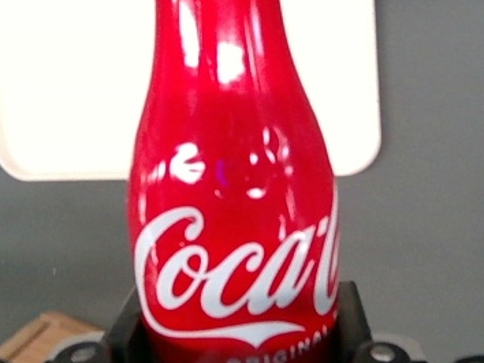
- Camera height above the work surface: 0.45m
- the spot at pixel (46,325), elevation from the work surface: 0.02m
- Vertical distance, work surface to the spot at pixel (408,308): 0.00m
